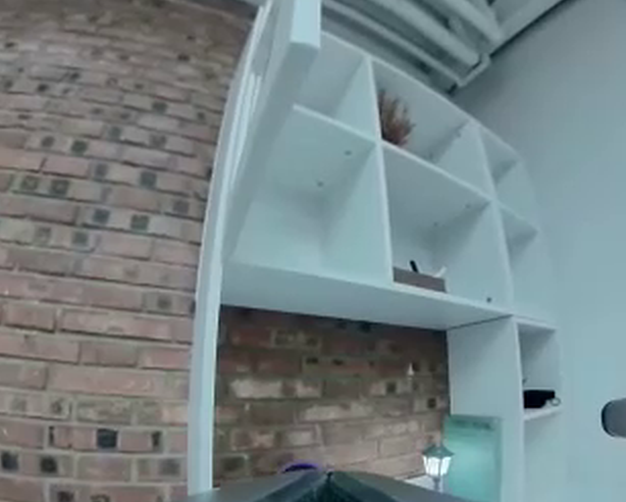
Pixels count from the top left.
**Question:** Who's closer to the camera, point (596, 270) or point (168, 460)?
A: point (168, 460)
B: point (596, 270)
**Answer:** A

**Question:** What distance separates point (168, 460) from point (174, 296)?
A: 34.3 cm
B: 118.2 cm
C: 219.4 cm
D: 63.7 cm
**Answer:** A

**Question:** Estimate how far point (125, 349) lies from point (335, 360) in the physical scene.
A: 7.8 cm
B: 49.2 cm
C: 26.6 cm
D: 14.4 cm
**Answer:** B

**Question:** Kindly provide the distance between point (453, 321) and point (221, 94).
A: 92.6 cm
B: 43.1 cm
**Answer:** A

